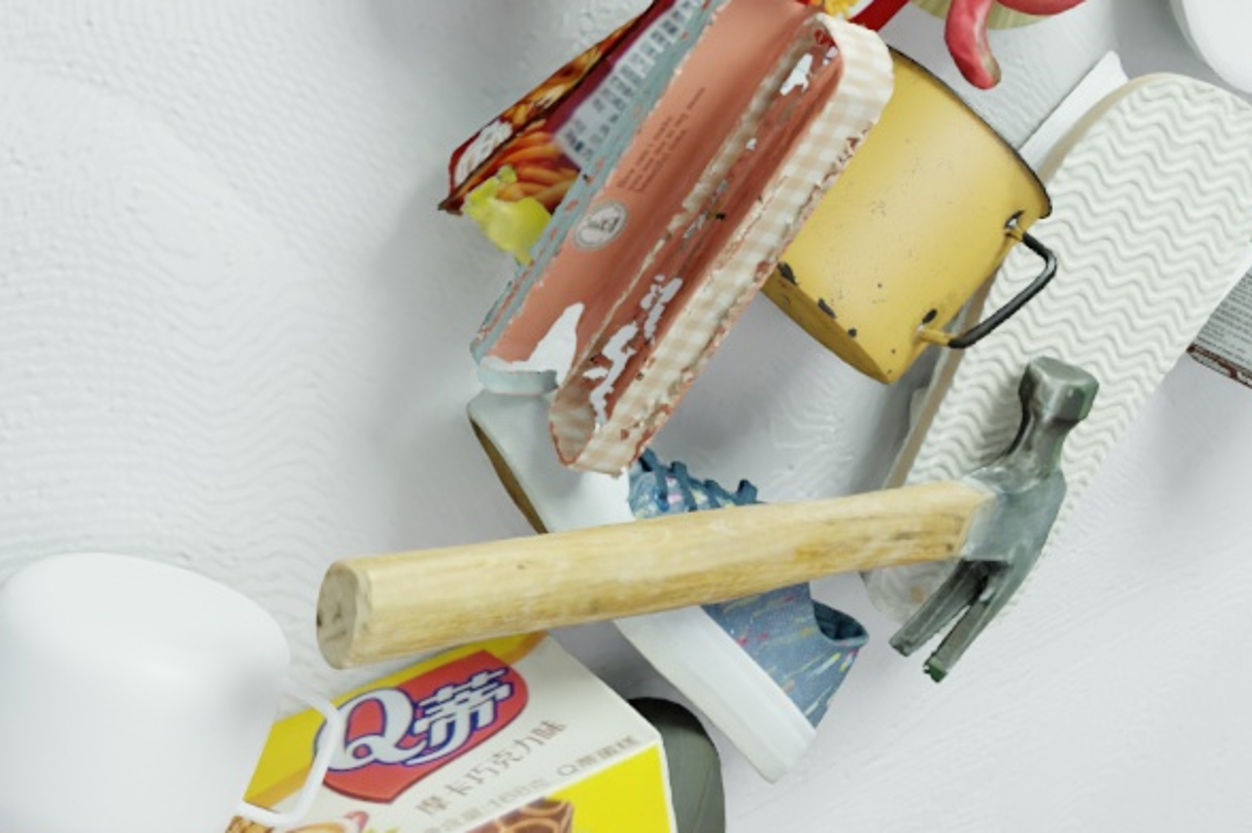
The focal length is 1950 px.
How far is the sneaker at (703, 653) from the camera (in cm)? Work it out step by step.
Edge pixels: (483, 375), (815, 735)
True span across the line of sight ≈ 18.9 cm
Apparent span = √((815 - 483)² + (735 - 375)²) = 490 px
Depth = focal length × true span / apparent span = 1950 × 18.9 / 490 = 75.2 cm
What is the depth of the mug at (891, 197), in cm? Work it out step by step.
Edge pixels: (980, 114), (844, 361)
True span across the line of sight ≈ 10.6 cm
Apparent span = √((980 - 844)² + (361 - 114)²) = 282 px
Depth = focal length × true span / apparent span = 1950 × 10.6 / 282 = 73.3 cm
